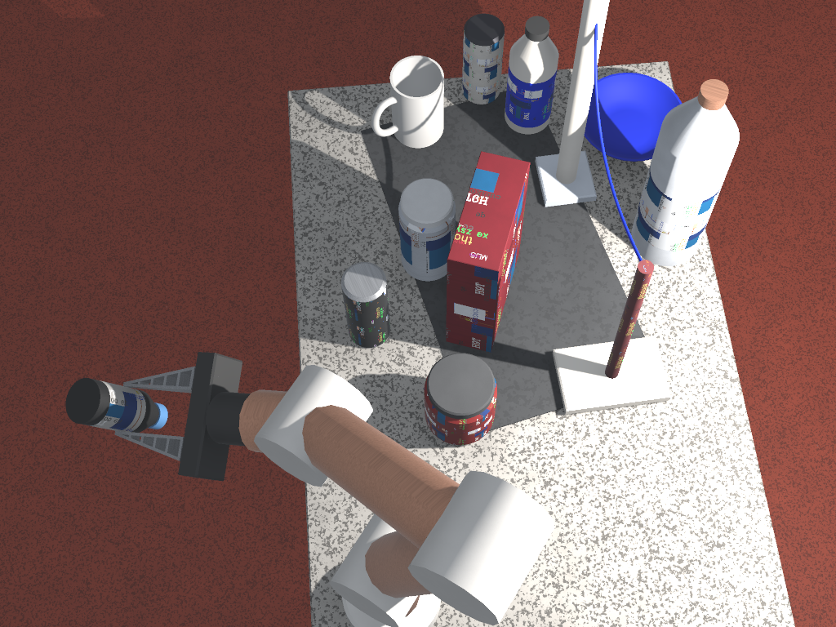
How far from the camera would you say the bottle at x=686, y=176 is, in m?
1.35 m
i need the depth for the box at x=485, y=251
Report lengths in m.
1.30 m
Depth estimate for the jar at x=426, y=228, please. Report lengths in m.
1.40 m
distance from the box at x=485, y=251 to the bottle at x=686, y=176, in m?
0.25 m
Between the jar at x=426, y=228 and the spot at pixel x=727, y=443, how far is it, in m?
0.44 m
